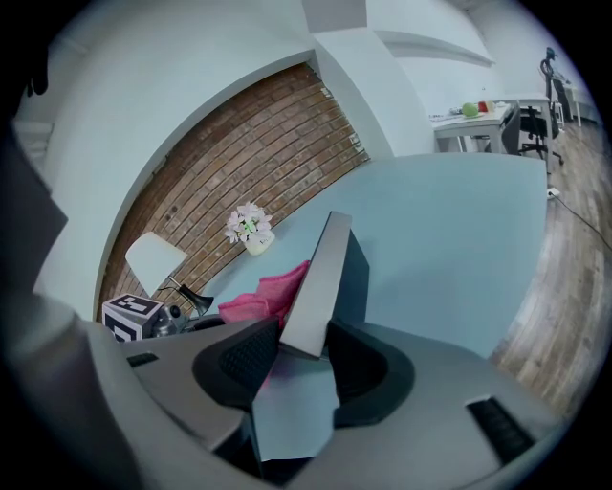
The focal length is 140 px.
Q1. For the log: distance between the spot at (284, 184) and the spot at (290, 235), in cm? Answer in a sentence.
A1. It comes to 33.6 cm.

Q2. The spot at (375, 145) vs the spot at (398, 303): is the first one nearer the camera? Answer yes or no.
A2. No

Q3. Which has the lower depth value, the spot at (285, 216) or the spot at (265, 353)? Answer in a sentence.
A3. I'd say the spot at (265, 353).

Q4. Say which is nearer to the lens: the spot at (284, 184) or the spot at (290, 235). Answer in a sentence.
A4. The nearer one is the spot at (290, 235).

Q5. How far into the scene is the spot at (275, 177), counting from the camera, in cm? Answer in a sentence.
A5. I'd estimate 68.3 cm.

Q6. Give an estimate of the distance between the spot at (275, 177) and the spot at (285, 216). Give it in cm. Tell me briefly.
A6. About 21.0 cm.

